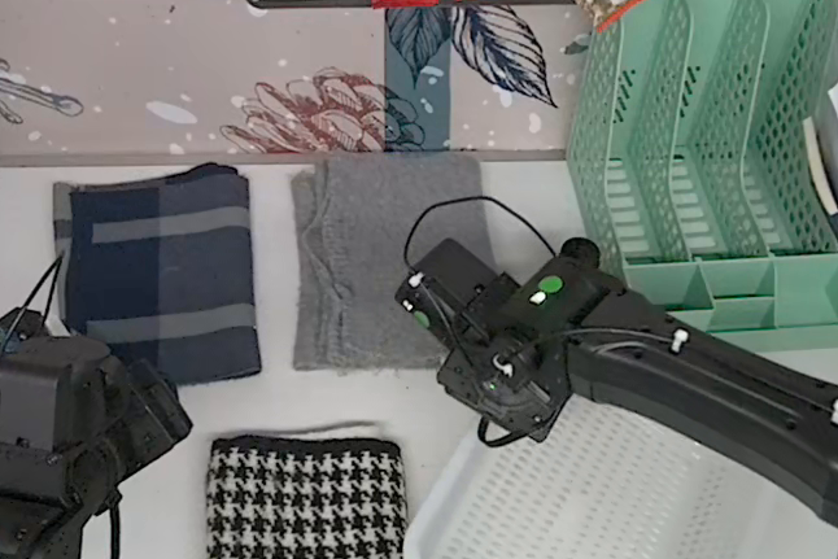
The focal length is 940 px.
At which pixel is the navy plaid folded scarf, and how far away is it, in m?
(161, 269), 1.098 m
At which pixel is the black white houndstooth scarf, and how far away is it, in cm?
(309, 525), 87.3 cm
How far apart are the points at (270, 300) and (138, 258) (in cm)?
16.9
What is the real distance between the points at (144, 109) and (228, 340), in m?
0.37
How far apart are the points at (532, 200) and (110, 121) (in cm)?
55.9
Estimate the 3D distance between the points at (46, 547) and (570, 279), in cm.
35.5
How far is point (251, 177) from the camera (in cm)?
121.2
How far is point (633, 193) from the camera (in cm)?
119.7
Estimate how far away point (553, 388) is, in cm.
60.6
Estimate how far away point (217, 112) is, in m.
1.23
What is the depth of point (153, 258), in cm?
111.4
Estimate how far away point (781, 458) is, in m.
0.51
